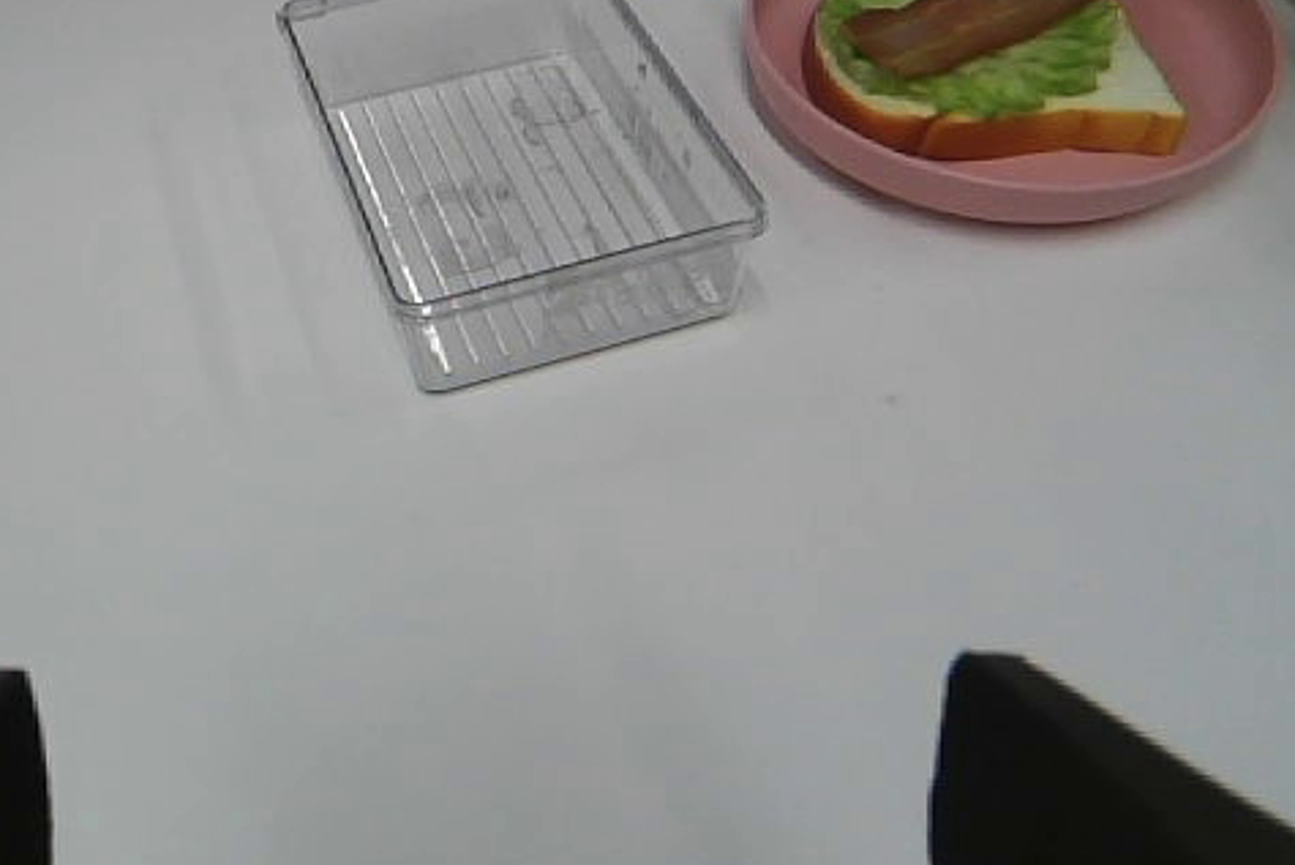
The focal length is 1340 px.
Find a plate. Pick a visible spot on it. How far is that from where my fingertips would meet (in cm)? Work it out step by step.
Where the fingertips would meet: at (485, 755), depth ≈ 12.1 cm
Plate: at (1209, 25), depth ≈ 56.3 cm
Ahead = object depth - fingertip depth = 56.3 - 12.1 = 44.2 cm
Right of the fingertips ≈ 30.0 cm
Down from the fingertips ≈ -18.7 cm
Distance = sqrt(ahead^2 + right^2 + down^2) = sqrt(44.2^2 + 30.0^2 + (-18.7)^2) = 56.6 cm
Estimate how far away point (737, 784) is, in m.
0.374
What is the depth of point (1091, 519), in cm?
42.8
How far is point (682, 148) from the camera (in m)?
0.512
